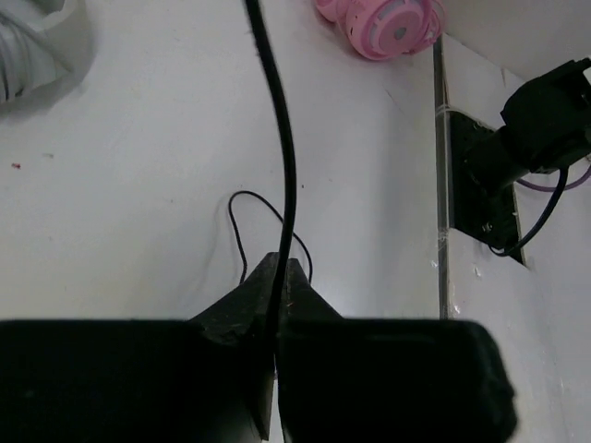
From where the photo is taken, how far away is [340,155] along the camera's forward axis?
0.380 meters

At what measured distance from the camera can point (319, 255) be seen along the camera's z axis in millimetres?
316

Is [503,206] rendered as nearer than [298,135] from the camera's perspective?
No

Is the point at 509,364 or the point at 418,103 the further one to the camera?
the point at 418,103

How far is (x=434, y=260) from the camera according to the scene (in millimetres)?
374

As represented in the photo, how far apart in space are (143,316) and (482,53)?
0.673 meters

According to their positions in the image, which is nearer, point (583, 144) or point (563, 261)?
point (583, 144)

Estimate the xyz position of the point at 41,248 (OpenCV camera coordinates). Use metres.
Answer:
(-0.162, 0.015, 0.228)

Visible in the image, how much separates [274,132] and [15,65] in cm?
20.3

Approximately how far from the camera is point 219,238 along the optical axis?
283 millimetres

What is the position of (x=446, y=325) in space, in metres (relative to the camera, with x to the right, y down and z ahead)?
(0.015, 0.010, 0.035)

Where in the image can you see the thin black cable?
(287, 139)

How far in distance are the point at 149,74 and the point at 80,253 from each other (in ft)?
0.575

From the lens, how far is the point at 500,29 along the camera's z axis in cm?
58.4

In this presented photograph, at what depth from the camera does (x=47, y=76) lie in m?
0.243

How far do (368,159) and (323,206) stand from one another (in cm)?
9.4

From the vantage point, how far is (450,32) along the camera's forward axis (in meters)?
0.604

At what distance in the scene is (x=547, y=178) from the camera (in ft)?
1.776
